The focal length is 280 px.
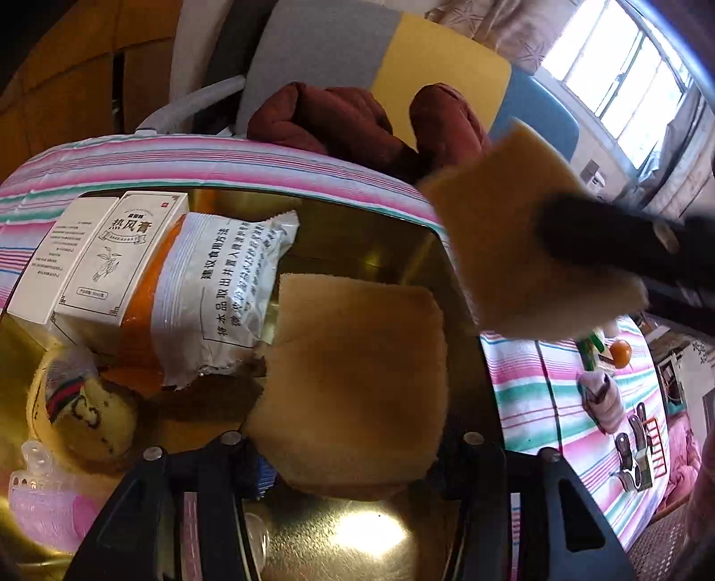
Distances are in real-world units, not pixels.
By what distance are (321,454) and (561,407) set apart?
0.254 m

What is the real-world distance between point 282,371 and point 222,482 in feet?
0.132

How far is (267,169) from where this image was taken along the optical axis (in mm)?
258

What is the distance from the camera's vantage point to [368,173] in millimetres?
311

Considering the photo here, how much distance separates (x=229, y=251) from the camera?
109 mm

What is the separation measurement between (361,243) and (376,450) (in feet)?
0.481

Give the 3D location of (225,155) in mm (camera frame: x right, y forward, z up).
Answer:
(-147, 258, 183)

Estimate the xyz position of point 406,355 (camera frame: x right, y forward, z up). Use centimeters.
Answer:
(1.8, 8.7, -1.4)

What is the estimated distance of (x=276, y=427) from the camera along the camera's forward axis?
0.078 m

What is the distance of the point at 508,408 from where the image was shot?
0.618 ft

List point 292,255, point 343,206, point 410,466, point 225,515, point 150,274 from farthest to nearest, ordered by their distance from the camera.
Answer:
point 292,255, point 343,206, point 150,274, point 410,466, point 225,515

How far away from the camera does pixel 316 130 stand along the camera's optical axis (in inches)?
11.99

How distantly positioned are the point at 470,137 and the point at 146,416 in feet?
1.362

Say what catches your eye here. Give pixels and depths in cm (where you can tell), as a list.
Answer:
- yellow plush toy (85, 410)
- white snack packet (219, 291): 9.8 cm
- tan sponge (357, 384): 8.4 cm
- gold tin box (367, 236): 18.6 cm
- pink sock (600, 397)

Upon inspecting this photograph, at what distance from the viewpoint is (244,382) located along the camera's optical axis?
0.143 meters

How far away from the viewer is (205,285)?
3.85 inches

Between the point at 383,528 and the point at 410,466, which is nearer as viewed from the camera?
the point at 410,466

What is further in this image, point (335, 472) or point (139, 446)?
point (139, 446)
